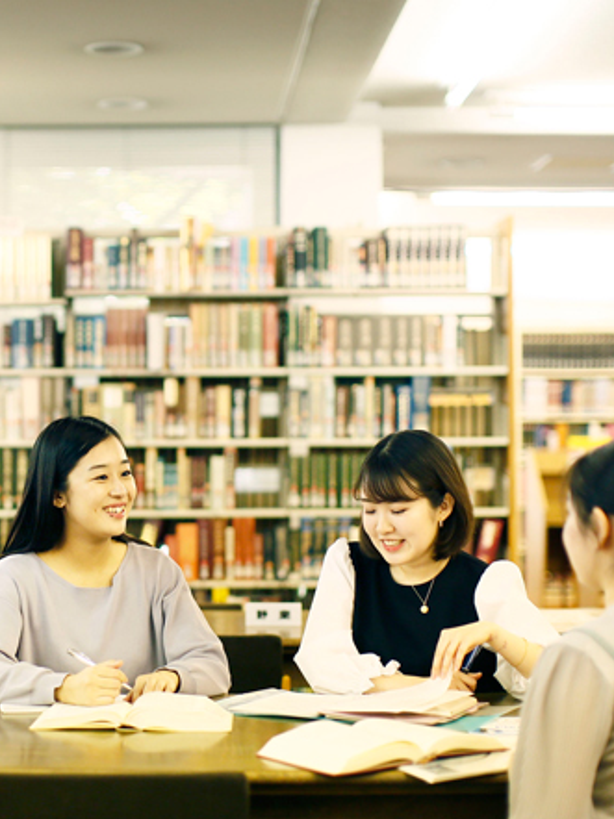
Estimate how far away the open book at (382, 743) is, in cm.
151.5
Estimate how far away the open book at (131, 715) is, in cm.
173.1
